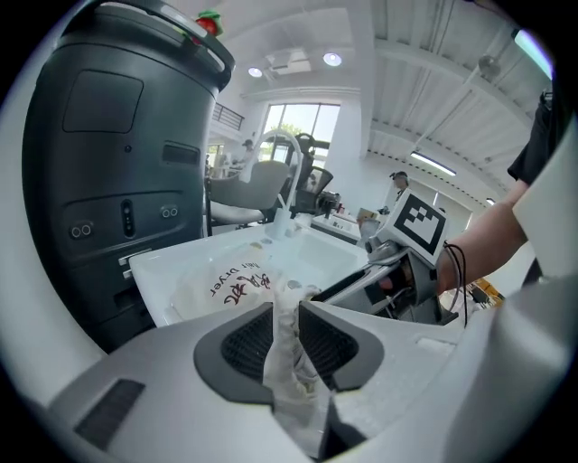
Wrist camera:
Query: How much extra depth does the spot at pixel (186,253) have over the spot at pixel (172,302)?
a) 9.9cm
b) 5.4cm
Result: a
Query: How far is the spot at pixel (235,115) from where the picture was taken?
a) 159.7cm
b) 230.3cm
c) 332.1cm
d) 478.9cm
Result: d
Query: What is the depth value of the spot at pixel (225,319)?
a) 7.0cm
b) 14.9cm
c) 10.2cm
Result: a
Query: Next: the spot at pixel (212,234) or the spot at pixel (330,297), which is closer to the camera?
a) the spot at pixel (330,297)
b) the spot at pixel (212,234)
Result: a
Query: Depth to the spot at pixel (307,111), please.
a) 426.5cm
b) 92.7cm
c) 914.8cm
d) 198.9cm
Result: a
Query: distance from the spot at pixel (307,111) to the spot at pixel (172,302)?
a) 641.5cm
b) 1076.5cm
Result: a
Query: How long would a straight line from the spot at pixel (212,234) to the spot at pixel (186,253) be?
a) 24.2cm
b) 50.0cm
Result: b
